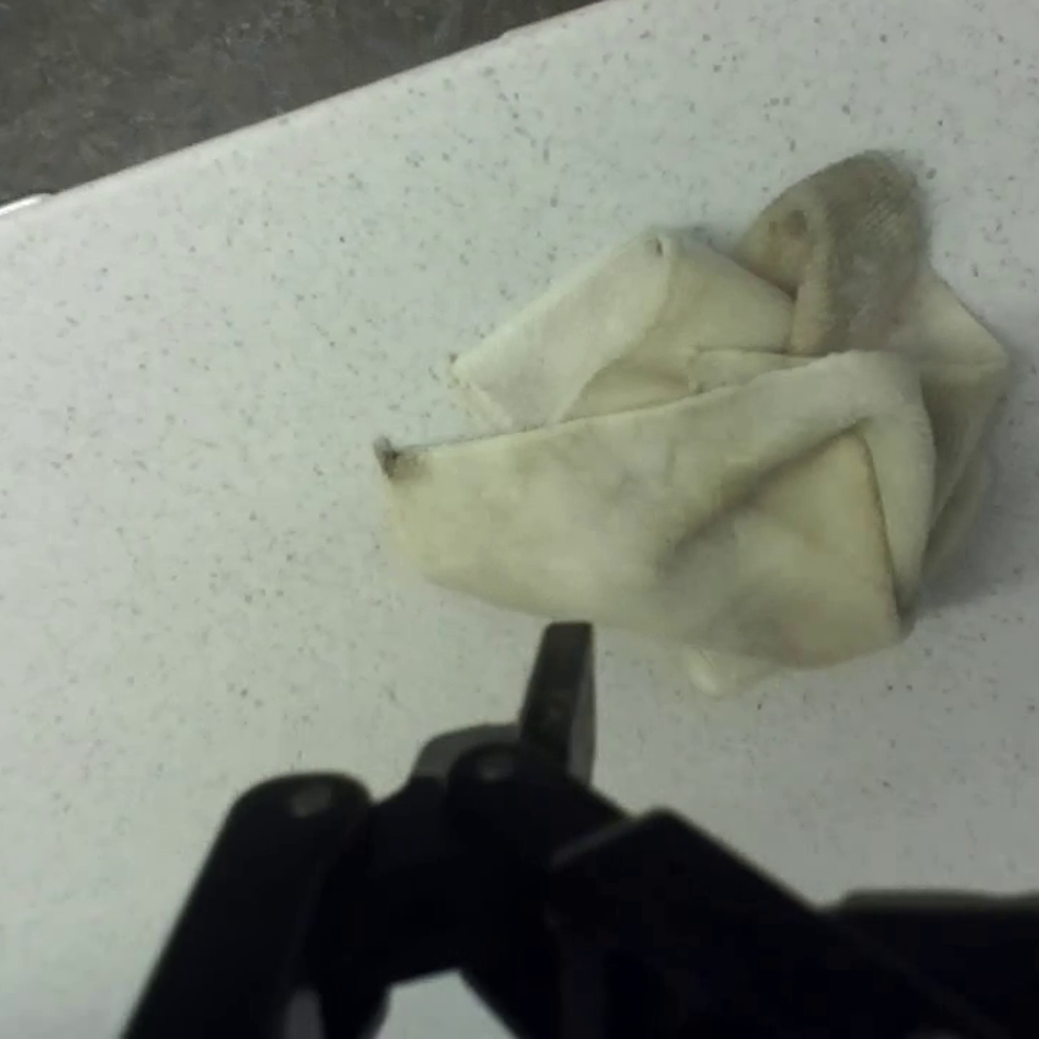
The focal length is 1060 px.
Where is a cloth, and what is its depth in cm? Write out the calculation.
Pixel: (713, 500)
Edges: (419, 569), (1003, 352)
Size in the image = sqrt((1003 - 419)**2 + (569 - 352)**2) = 623 px
True size ~ 19.3 cm
Depth = focal length * true size / size in the image = 1060 * 19.3 / 623 = 32.8 cm
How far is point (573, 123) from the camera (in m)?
0.29
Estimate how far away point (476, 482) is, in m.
0.33
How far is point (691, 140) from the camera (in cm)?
29.6
